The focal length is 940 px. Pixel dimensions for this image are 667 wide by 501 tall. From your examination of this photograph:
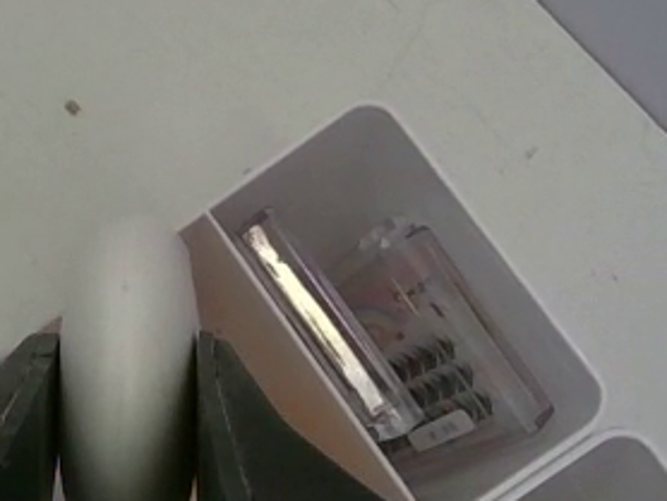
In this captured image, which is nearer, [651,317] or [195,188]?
[195,188]

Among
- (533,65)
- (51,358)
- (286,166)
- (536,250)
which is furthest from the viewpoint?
(533,65)

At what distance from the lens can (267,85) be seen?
0.391 meters

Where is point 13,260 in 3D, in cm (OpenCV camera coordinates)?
(-11.4, 0.3, 32.2)

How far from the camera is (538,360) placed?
9.41 inches

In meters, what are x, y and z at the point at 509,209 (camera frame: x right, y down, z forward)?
(0.072, -0.017, 0.415)

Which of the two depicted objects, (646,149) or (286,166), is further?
(646,149)

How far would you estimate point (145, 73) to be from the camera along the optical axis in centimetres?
37.1

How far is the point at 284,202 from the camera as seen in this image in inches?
9.47

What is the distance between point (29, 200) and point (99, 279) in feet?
0.712

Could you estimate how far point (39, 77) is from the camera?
1.155ft

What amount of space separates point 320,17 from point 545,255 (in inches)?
5.48

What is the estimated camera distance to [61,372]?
131 millimetres

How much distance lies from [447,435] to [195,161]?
0.163 m

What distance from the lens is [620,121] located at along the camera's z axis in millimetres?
458

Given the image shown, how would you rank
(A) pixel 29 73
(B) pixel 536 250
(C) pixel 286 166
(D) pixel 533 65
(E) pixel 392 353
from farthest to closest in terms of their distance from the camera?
1. (D) pixel 533 65
2. (B) pixel 536 250
3. (A) pixel 29 73
4. (E) pixel 392 353
5. (C) pixel 286 166

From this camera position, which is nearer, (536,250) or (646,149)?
(536,250)

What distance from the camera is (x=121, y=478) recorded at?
0.124m

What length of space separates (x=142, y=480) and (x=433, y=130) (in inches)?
12.17

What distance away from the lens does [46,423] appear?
12.3 centimetres

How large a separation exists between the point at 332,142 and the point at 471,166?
187 millimetres

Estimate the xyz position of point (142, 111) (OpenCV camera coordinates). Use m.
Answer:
(-0.075, -0.055, 0.364)
